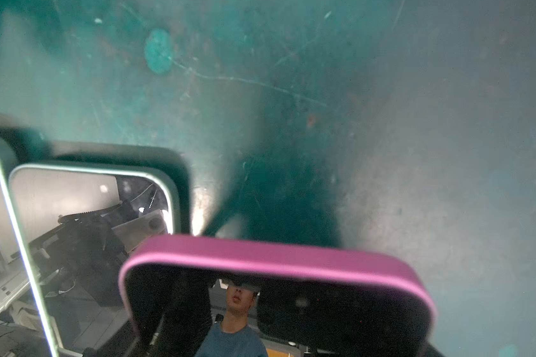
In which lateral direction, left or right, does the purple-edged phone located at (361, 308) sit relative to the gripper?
Right.

